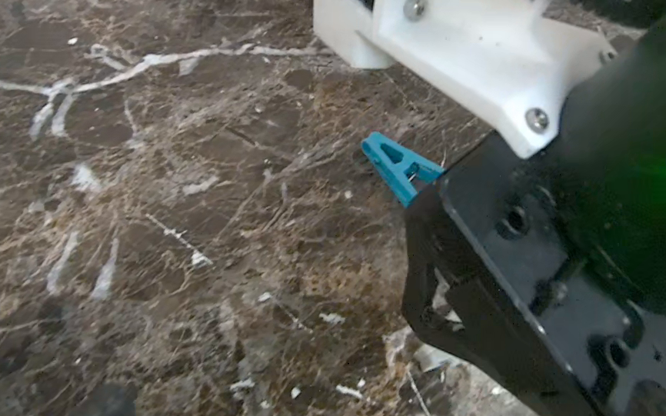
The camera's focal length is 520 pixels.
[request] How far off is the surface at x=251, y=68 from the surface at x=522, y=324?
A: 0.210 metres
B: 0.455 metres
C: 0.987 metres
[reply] A
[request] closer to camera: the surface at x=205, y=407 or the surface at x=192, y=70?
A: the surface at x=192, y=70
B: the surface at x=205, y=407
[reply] B
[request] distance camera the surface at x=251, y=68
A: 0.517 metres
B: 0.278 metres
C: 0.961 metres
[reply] B
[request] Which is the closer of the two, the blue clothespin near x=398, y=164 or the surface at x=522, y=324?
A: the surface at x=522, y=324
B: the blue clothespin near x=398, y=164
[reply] A
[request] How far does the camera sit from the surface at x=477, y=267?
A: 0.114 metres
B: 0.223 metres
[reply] A
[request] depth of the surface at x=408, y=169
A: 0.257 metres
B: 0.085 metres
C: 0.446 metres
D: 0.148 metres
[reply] A
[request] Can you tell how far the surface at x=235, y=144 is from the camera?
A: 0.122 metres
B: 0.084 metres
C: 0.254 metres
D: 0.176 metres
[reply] C
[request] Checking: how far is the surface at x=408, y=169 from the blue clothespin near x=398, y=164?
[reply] 0.006 metres
